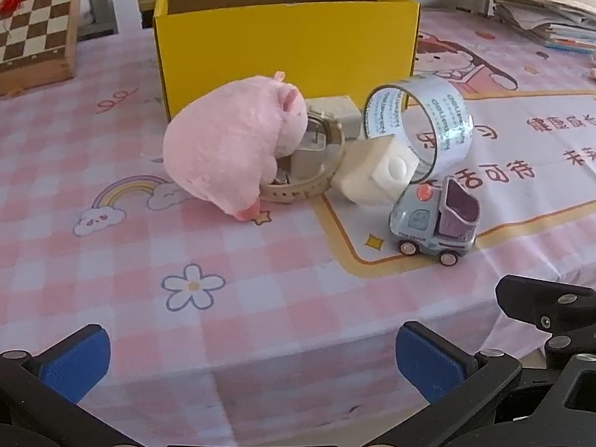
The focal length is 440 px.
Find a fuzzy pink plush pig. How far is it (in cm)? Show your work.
Location: (224, 142)
Edge pixels: (197, 197), (267, 78)
Apparent span = sqrt((267 - 197)^2 + (197 - 78)^2) = 138 px
Physical span: about 9.6 cm
Depth = focal length * physical span / apparent span = 440 * 9.6 / 138 = 30.6 cm
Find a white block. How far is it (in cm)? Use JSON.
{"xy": [375, 171], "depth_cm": 27.8}
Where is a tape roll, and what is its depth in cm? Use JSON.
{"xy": [437, 97], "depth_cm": 29.3}
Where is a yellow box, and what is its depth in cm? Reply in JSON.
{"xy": [326, 25], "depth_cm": 34.9}
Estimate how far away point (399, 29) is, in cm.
36.1
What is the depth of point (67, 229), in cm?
31.9
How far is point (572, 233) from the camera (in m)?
0.294
